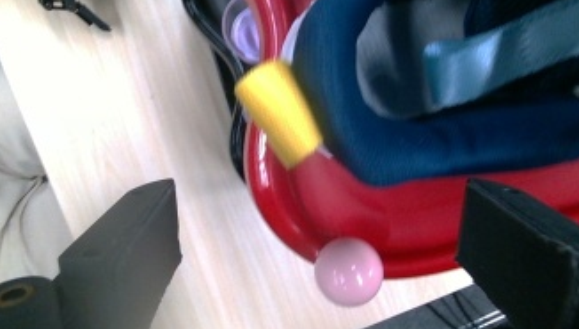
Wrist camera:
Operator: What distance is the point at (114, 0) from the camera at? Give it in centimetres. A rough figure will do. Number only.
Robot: 46
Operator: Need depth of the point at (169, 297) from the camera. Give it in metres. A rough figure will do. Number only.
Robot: 0.50
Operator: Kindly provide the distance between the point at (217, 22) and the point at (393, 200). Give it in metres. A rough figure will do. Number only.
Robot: 0.27
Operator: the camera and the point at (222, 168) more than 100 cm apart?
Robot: No.
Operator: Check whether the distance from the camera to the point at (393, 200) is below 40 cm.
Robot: Yes.
